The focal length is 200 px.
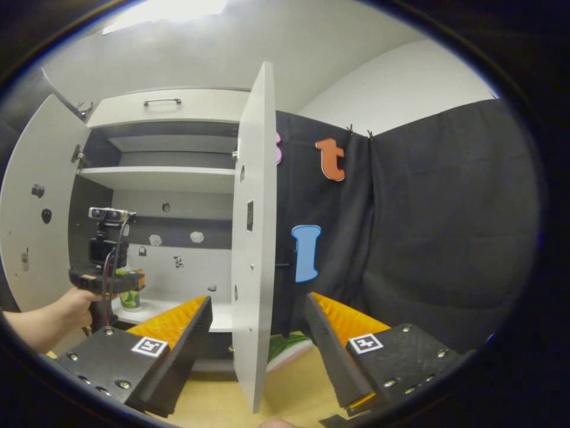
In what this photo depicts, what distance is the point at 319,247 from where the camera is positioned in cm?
91.5

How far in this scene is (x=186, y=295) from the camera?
58.2 centimetres

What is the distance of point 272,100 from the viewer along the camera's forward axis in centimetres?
21.1

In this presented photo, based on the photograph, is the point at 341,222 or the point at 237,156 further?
the point at 341,222

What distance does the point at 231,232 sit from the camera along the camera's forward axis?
26.84 inches

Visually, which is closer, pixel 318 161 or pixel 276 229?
pixel 276 229

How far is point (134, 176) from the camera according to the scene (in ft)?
1.25

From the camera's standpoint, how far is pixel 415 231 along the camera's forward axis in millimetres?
811

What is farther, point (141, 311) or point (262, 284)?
point (141, 311)

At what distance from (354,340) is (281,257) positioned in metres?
0.78

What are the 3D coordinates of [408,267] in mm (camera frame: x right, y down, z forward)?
(647, 298, 795)

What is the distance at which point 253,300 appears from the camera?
0.20 m

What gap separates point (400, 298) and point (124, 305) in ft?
3.83

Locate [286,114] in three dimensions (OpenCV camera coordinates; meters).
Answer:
(0.028, -0.625, 0.929)

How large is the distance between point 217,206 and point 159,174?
0.963 ft

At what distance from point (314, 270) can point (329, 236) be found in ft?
0.67

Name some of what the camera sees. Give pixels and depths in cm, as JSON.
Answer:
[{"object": "bottle", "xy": [130, 299], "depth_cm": 34.4}]

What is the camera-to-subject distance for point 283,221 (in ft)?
2.76
